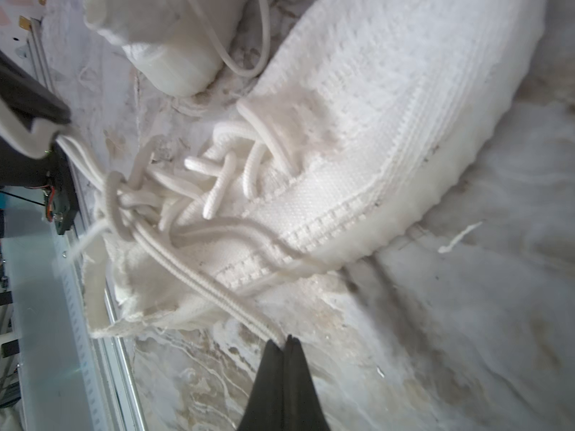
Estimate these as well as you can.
distance camera to the surface at [504, 133]: 89 mm
range to the surface at [28, 245]: 480 mm
front-most of the surface at [405, 303], the surface at [151, 339]: the surface at [405, 303]
Euclidean the surface at [504, 133]–the surface at [405, 303]: 72 mm
the surface at [174, 219] depth value: 92 mm
the surface at [505, 152] range from camera: 89 mm
